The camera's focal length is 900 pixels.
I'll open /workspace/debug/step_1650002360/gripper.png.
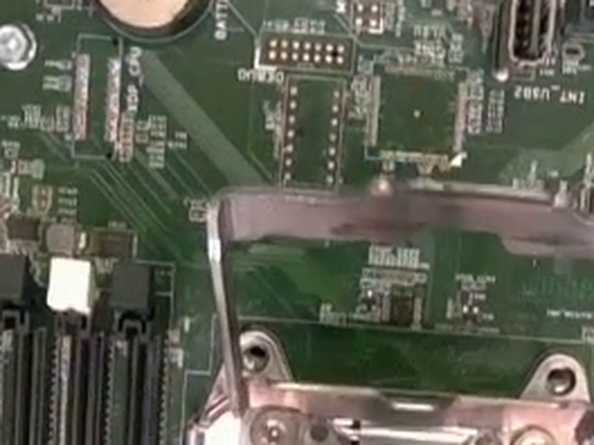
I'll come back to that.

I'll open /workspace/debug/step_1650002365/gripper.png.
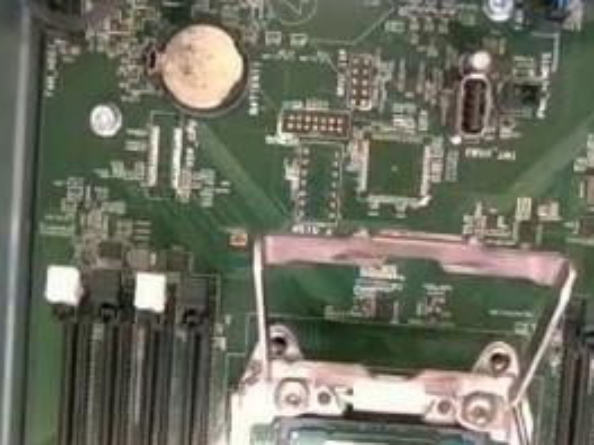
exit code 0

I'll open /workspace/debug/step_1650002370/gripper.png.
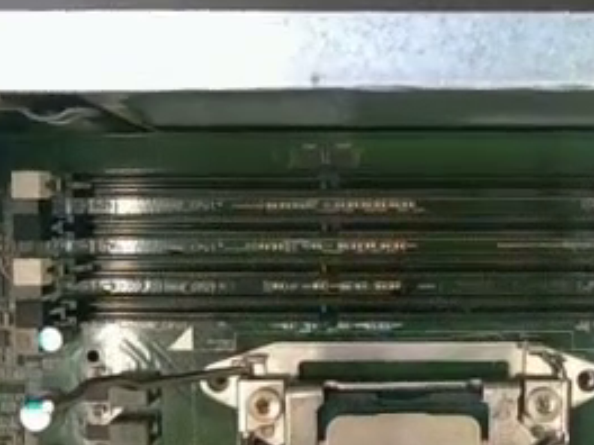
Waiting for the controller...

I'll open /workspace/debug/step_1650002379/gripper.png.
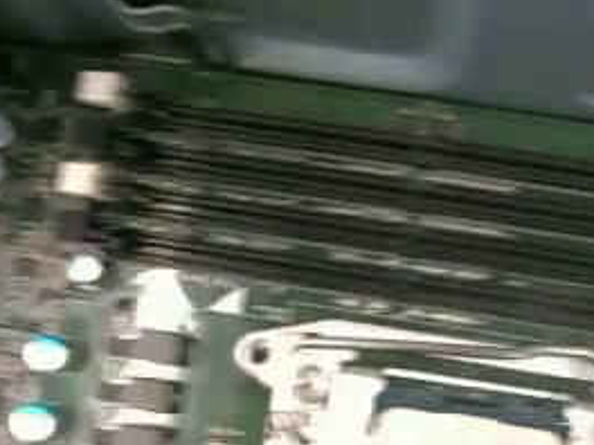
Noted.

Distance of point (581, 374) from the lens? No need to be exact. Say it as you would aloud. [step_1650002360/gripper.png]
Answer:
Sixteen centimetres
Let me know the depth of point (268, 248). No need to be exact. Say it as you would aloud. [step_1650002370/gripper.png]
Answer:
Twenty-three centimetres
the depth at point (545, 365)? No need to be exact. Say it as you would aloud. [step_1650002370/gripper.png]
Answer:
Twenty-two centimetres
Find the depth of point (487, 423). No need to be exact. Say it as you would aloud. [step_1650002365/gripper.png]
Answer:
Twenty-two centimetres
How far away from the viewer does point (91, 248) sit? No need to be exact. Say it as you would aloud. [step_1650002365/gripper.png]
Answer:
Twenty-three centimetres
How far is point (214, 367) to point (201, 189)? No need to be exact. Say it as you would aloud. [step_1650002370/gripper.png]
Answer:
Five centimetres
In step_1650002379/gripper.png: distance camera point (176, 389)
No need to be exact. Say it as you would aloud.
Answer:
Twenty centimetres
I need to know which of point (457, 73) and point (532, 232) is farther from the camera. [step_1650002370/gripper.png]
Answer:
Point (532, 232)
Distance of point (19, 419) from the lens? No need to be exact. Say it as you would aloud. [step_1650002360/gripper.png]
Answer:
Sixteen centimetres
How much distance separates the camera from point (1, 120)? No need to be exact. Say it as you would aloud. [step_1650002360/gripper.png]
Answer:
Seventeen centimetres
